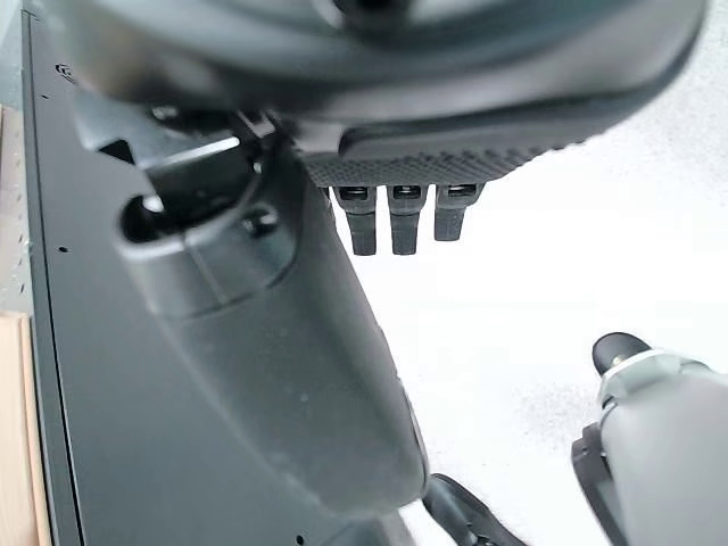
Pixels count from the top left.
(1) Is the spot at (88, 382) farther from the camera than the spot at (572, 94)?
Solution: yep
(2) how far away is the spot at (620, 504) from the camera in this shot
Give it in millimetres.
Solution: 175 mm
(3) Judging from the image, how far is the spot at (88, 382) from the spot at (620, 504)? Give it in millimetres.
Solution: 482 mm
